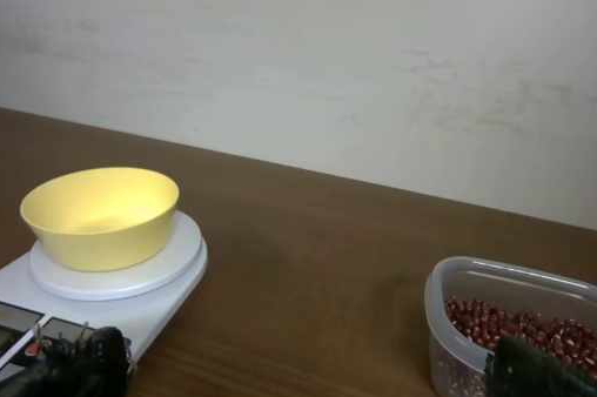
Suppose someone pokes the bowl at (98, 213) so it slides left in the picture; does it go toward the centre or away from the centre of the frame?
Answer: Away from the centre
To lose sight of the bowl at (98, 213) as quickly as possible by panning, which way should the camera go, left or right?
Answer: Right
